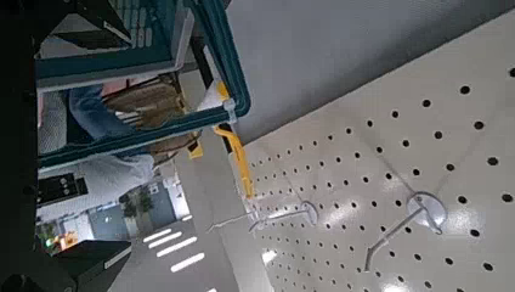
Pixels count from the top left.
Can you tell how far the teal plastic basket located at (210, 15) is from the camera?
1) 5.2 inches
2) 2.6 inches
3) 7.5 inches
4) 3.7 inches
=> 3
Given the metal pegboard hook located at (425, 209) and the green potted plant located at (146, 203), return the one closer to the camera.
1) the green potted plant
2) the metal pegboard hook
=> 2
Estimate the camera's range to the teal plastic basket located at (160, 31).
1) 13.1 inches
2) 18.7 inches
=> 1
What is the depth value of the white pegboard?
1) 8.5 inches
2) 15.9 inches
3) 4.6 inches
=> 1
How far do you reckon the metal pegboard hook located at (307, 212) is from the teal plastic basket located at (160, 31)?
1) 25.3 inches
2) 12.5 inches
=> 2
